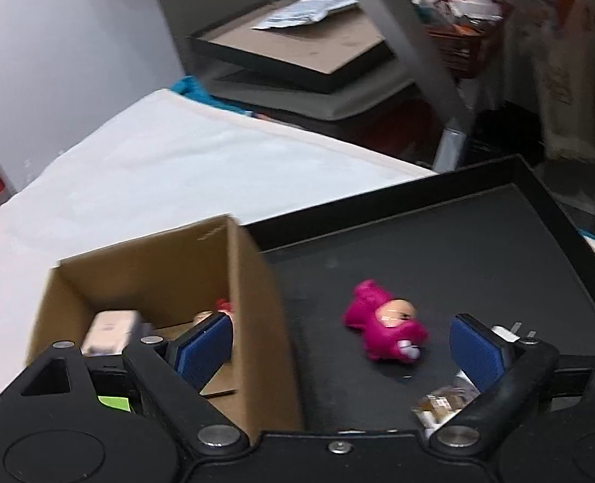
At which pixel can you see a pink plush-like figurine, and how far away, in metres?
[383, 325], 0.256 metres

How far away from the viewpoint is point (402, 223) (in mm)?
346

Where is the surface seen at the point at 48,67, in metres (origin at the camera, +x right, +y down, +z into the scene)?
(-0.980, -0.644, 1.252)

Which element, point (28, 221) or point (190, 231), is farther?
point (28, 221)

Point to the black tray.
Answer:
(438, 254)

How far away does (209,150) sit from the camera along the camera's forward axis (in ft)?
1.692

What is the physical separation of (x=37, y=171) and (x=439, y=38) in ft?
4.889

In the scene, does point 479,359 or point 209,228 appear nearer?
point 479,359

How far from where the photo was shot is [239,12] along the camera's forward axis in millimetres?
775

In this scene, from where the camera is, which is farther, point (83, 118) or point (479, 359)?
point (83, 118)

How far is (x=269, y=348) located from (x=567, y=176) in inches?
32.97

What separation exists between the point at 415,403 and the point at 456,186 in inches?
7.65

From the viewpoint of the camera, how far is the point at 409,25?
0.426 m

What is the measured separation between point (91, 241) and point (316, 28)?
59.8 centimetres

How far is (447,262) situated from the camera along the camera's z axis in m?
0.307

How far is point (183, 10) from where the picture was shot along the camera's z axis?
0.739 meters

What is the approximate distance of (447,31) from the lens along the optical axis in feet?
1.636

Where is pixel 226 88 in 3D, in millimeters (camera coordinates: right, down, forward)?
(-141, -292, 742)

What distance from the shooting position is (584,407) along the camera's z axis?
5.4 centimetres
